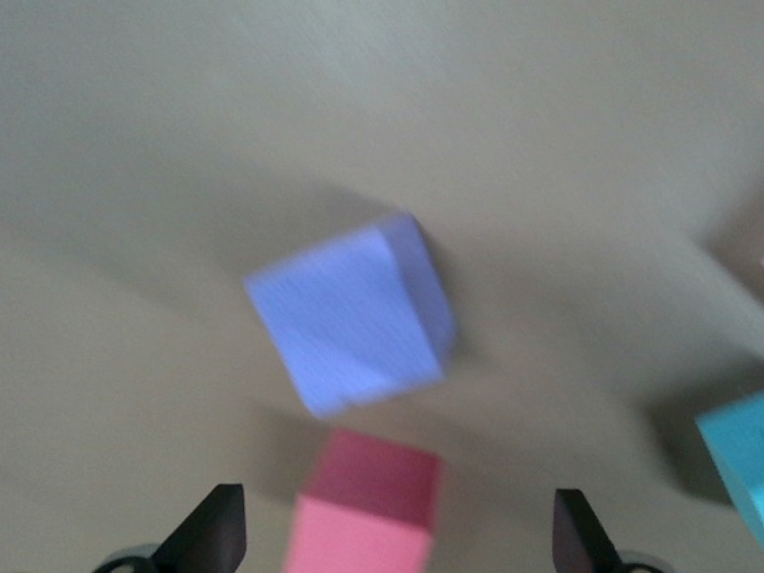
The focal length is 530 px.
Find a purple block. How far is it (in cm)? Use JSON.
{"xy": [354, 312], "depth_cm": 19.9}
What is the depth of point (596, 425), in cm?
27.2
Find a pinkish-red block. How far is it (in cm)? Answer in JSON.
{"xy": [364, 523], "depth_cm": 23.2}
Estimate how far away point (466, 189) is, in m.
0.240
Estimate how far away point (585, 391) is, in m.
0.267
